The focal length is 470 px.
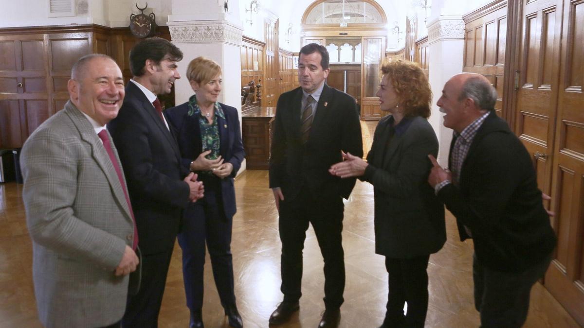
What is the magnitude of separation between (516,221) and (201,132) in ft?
5.69

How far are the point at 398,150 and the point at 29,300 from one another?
2.87m

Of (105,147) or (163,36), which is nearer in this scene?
(105,147)

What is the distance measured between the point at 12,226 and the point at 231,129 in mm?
3766

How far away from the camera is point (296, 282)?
3113 mm

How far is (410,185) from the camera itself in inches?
92.6

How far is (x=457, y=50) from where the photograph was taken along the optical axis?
7.16 m

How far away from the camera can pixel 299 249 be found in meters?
3.08

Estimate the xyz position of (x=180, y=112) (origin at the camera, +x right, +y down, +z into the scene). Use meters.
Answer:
(-0.66, -0.31, 2.78)

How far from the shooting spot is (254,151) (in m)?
8.40

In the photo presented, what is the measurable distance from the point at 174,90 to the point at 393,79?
5.35 m

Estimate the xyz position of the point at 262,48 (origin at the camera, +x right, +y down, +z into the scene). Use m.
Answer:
(-0.74, -2.90, 11.75)

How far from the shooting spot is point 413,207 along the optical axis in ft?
7.87

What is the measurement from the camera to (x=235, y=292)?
351 cm

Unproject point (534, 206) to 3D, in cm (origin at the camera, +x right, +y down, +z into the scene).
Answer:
(101, 18, 196)

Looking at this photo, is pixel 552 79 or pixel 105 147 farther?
pixel 552 79

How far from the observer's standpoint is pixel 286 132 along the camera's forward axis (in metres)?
2.95

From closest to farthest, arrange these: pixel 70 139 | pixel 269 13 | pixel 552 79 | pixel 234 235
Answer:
1. pixel 70 139
2. pixel 552 79
3. pixel 234 235
4. pixel 269 13

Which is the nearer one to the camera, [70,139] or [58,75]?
[70,139]

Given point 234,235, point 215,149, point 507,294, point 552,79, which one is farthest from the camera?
point 234,235

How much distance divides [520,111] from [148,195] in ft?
11.3

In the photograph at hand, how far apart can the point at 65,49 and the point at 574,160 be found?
25.1 feet

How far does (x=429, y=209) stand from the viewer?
2426 mm
